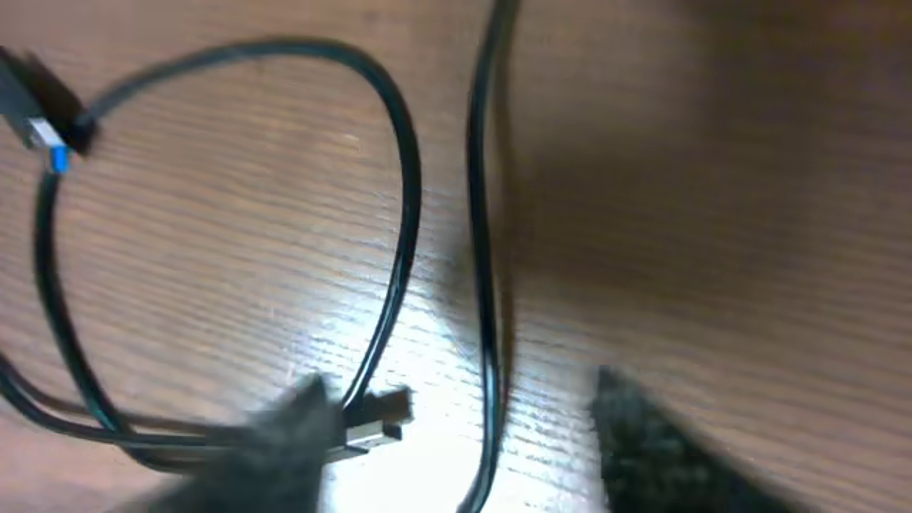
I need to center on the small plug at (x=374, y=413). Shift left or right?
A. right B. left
B. left
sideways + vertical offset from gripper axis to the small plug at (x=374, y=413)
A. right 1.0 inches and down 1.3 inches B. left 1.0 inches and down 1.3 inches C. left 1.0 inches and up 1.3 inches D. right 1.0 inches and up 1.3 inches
B. left 1.0 inches and down 1.3 inches
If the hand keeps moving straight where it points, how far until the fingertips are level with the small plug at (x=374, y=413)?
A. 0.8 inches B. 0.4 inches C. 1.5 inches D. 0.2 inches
C. 1.5 inches
